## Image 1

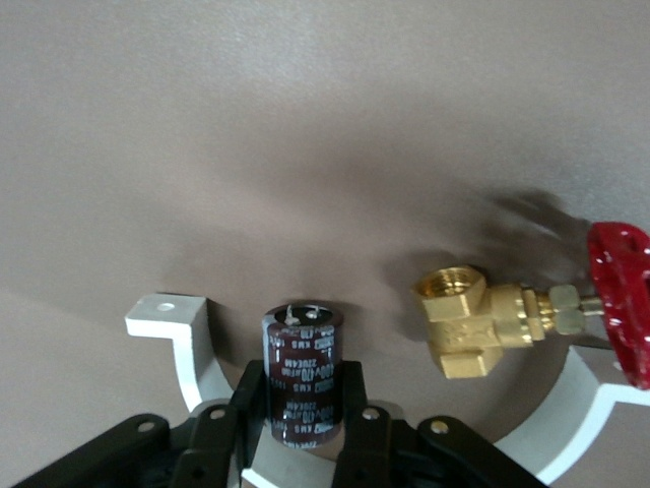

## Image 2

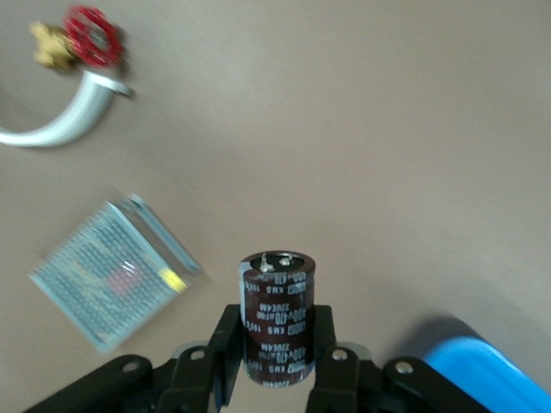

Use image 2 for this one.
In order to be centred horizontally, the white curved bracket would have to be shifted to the right.
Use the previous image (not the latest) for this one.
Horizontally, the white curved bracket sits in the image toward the right.
